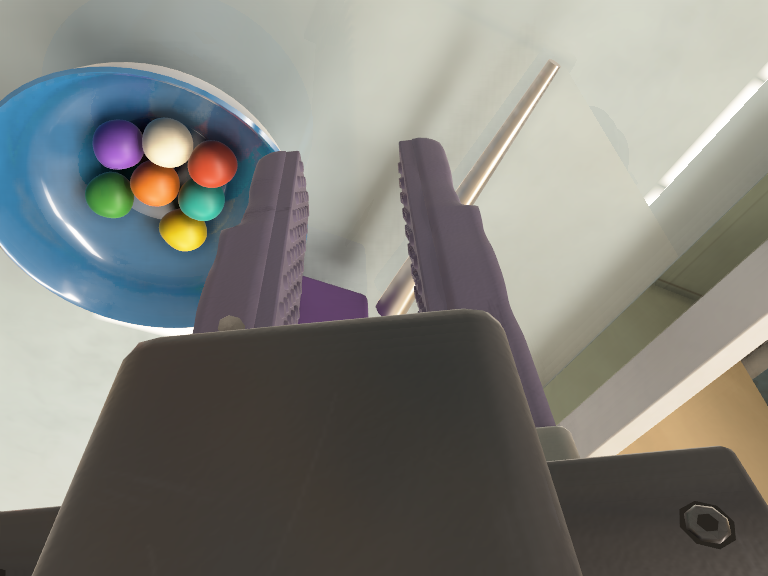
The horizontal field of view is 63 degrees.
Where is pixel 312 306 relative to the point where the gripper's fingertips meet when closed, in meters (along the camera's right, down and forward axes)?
(-0.042, 0.043, 0.277)

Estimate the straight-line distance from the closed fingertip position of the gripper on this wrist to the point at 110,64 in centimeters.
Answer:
20.3

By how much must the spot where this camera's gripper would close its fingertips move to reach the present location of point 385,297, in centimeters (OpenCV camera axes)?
(0.9, 3.7, 29.8)

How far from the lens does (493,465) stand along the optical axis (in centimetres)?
3.8

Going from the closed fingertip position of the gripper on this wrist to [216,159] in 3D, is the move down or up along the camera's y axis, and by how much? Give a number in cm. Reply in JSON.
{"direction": "up", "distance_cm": 4.4}

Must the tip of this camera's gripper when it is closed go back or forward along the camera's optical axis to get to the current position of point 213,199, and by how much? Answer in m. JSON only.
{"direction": "forward", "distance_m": 0.215}

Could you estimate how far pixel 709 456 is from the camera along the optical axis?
0.208 ft

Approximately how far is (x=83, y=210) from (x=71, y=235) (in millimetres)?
18

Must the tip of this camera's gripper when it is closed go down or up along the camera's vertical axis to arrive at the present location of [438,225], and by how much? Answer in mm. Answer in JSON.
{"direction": "down", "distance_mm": 18}

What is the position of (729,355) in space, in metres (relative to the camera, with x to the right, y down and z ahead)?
(0.262, 0.051, 0.478)

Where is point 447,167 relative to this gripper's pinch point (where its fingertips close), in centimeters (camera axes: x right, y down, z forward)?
(2.3, 0.2, -1.9)

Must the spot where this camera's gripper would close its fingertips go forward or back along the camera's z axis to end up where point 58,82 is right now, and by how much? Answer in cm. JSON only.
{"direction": "forward", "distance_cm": 14.7}

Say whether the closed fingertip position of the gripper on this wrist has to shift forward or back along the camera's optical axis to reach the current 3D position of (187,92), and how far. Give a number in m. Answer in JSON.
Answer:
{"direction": "forward", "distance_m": 0.179}

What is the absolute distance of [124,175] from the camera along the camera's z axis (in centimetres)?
39.1

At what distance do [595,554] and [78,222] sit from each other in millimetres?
410

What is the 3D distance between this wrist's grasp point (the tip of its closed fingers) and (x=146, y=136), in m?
0.23

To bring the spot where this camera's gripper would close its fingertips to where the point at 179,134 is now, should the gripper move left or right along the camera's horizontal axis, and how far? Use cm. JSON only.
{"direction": "left", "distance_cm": 10.6}

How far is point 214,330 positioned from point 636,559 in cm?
7.1

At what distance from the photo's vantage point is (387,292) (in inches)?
18.19

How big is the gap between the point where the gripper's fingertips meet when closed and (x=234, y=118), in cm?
21.5
